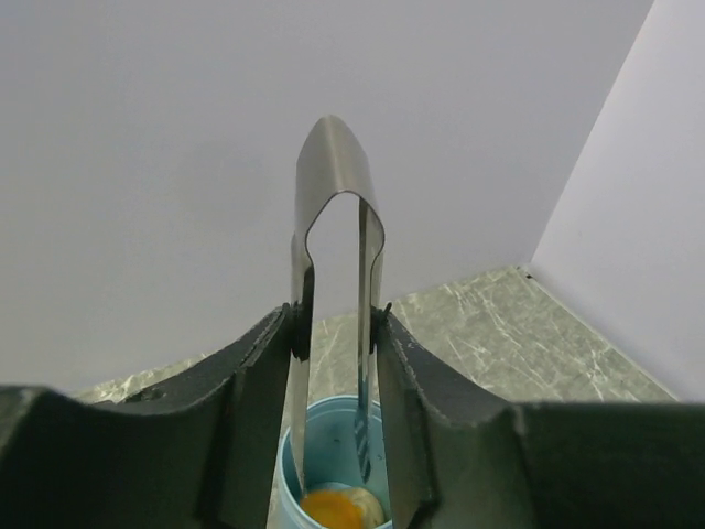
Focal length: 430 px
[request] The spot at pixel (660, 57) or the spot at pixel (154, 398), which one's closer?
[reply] The spot at pixel (154, 398)
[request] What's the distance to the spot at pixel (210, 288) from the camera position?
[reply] 511 mm
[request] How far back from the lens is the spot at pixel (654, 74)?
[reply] 586 mm
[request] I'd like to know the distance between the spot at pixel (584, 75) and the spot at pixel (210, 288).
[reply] 576 mm
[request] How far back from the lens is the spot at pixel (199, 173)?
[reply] 421 mm
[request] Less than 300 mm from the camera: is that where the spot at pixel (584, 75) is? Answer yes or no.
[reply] No
